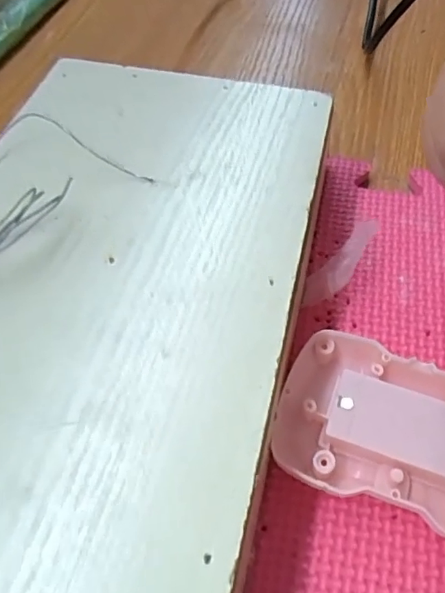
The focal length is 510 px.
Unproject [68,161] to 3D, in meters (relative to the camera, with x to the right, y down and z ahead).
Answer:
(-0.057, -0.053, 0.200)

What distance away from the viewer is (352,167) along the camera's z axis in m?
0.255

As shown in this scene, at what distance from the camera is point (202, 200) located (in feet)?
0.637

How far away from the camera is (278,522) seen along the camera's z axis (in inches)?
6.88

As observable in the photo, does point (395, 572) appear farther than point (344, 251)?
No

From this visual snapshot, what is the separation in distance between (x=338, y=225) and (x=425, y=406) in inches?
3.83

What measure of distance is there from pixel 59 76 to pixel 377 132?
169 mm

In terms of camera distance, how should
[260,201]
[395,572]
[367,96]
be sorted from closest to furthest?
[395,572] < [260,201] < [367,96]

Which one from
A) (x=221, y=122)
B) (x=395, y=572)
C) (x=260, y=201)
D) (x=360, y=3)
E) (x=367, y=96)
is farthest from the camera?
(x=360, y=3)

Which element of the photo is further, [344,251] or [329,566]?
[344,251]

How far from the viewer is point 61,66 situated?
0.789 ft

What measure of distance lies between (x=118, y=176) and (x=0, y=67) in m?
0.182

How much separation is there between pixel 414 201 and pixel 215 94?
0.110 m

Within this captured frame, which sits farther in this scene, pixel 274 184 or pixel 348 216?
pixel 348 216

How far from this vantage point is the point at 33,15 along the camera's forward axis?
0.338 meters

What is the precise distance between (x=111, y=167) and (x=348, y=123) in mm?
151

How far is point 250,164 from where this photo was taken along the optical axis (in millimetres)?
203

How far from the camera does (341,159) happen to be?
10.19 inches

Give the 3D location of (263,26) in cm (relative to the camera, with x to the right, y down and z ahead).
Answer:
(3.0, -19.1, 34.0)

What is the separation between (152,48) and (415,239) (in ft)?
0.777

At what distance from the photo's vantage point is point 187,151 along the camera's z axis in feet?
0.683

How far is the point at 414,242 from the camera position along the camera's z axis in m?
0.227

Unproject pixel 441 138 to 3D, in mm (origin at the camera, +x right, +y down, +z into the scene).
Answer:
(75, -54, 161)
